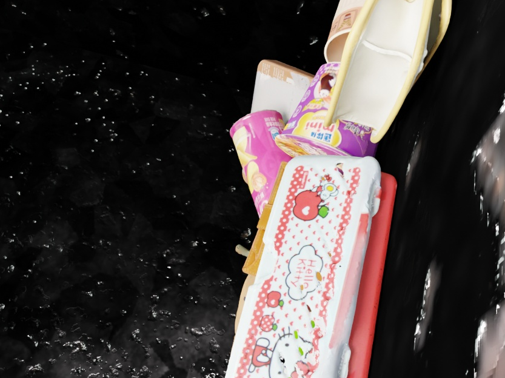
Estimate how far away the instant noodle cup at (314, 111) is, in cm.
59.4
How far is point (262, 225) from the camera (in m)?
0.572
